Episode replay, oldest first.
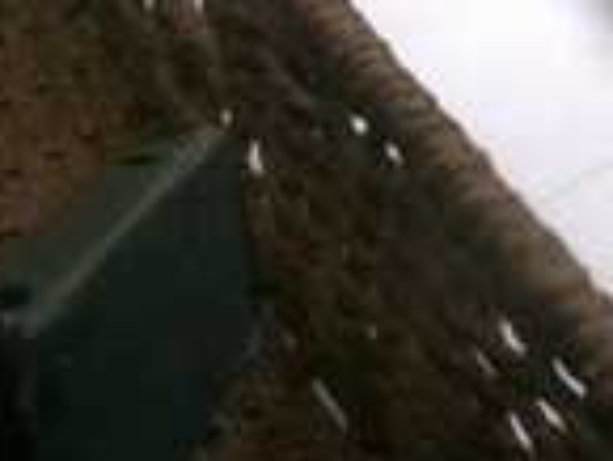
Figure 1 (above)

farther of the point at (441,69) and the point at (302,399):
point at (441,69)
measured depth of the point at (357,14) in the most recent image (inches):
5.6
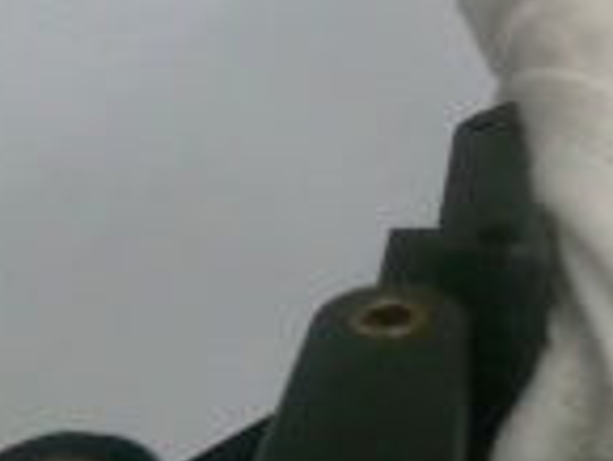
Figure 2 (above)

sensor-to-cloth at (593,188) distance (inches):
3.5
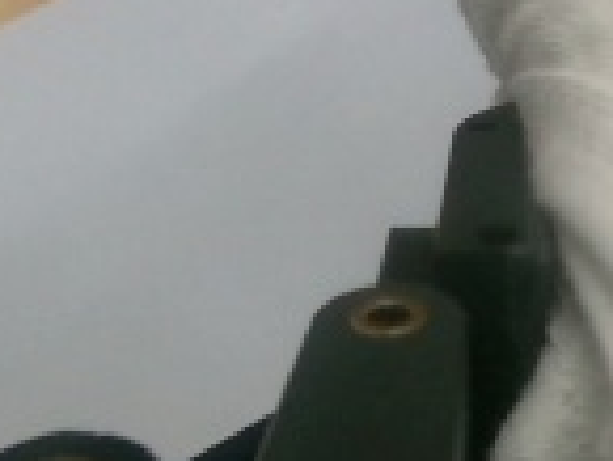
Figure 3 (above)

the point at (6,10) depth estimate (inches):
17.9
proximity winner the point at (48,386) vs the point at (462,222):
point at (462,222)
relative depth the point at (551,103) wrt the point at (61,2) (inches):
-12.8
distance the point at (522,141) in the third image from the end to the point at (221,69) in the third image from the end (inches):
4.4
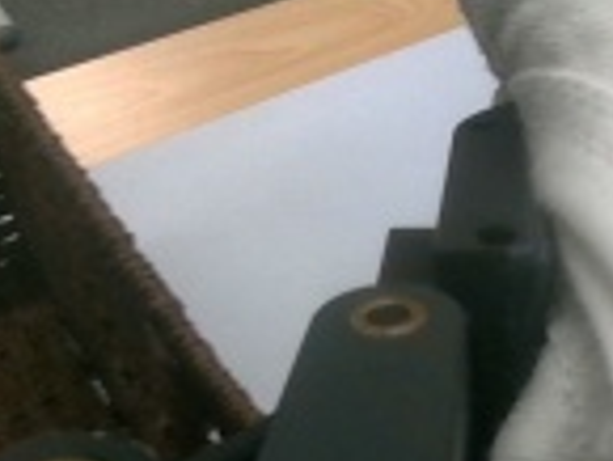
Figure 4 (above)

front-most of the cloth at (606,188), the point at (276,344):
cloth at (606,188)
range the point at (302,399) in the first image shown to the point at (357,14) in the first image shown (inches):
4.4
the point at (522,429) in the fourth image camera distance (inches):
3.3
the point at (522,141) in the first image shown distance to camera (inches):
10.9
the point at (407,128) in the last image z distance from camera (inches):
19.2
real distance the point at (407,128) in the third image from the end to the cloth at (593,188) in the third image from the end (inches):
8.6
